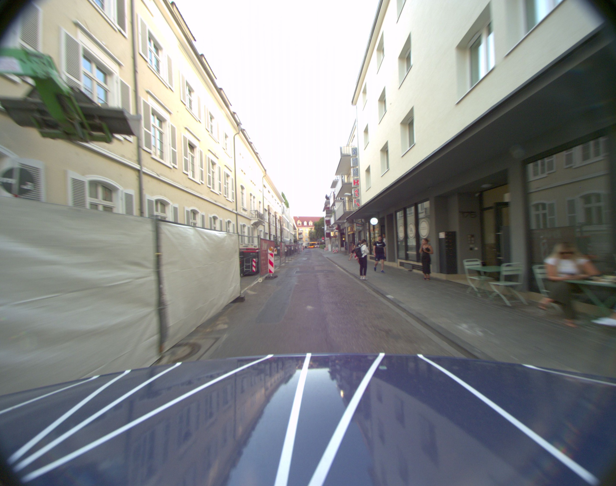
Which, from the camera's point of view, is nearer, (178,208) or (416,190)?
(416,190)

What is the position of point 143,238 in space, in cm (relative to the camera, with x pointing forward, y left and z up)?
(261, 200, 8)

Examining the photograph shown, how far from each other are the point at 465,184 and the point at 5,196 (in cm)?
1112

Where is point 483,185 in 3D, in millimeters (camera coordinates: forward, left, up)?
(6024, -4858, 1678)

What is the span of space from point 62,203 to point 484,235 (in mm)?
13051

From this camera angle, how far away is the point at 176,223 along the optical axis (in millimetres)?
11170

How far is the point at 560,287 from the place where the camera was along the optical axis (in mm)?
3690

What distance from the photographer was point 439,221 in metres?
8.10

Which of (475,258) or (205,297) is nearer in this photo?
(205,297)

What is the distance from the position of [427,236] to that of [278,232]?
40345mm

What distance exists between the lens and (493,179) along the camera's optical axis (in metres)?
5.50

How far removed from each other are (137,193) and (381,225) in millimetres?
13250

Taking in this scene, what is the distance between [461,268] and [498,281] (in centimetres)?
339

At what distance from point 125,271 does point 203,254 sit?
5.42 feet

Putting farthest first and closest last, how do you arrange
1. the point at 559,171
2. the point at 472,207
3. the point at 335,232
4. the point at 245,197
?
the point at 335,232, the point at 245,197, the point at 472,207, the point at 559,171

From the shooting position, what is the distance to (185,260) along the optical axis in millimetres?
3414

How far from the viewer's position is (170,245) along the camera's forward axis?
3.07m

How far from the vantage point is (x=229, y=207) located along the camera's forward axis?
61.3 feet

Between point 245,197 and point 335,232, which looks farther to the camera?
point 335,232

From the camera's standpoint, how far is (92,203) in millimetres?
7040

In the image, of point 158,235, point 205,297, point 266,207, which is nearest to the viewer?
point 158,235

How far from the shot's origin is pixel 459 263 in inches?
299

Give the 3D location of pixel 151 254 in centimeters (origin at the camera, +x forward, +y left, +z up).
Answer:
(273, 199, -12)
